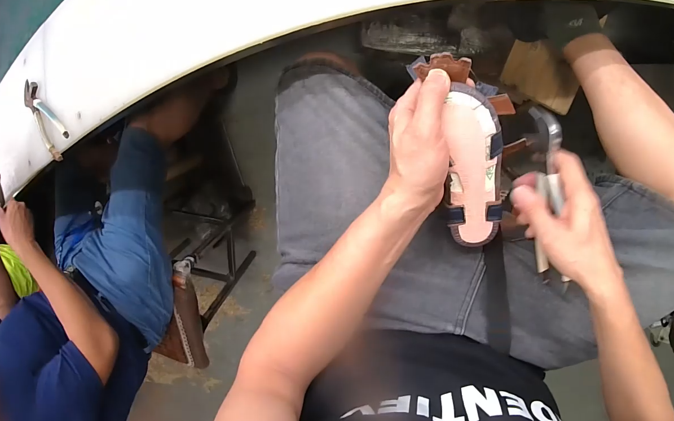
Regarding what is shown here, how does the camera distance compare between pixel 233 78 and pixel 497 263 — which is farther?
pixel 233 78

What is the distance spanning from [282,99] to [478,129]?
0.820 feet

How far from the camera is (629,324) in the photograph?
0.747 ft

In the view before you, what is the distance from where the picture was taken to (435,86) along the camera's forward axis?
0.266 meters

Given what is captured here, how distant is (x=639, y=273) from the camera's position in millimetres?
265

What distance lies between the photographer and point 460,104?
0.276 metres

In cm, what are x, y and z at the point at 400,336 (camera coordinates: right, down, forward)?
(6.2, 13.1, 33.9)

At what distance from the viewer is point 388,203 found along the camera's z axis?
0.289 m

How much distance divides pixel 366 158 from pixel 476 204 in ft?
0.466

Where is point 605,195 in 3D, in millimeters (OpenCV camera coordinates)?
(316, -22, 323)

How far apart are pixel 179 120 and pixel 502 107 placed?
79.0 centimetres

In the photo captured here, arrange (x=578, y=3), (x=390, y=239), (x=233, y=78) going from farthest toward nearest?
(x=233, y=78) > (x=578, y=3) > (x=390, y=239)

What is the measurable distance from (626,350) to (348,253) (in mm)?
288

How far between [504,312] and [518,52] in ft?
1.461

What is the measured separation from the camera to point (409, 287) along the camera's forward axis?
373mm

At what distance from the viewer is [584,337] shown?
32.0 cm

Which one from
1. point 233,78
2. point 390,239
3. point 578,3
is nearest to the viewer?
point 390,239

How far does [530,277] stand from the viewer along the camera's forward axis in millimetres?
346

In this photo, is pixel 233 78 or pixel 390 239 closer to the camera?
pixel 390 239

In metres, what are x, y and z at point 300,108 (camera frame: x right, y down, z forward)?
(-0.048, -0.122, 0.406)

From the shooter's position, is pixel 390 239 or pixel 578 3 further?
pixel 578 3

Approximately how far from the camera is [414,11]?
2.663ft

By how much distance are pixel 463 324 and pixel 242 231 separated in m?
1.029
